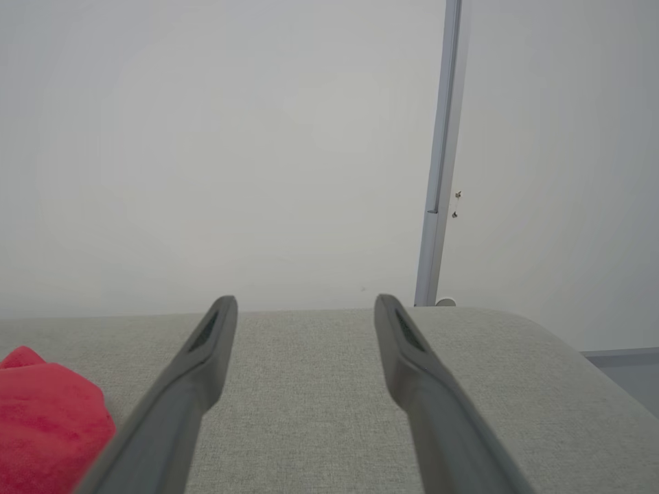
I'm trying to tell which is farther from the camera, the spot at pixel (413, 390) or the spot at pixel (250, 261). The spot at pixel (250, 261)
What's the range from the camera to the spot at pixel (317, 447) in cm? Roughly 26.1 cm
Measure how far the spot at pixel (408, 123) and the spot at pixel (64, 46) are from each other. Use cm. Roughly 51.9 cm
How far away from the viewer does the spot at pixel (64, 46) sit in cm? Roughly 44.6 cm
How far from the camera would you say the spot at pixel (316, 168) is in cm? Roughly 55.8 cm
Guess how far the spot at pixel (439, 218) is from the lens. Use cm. Roughly 64.3 cm
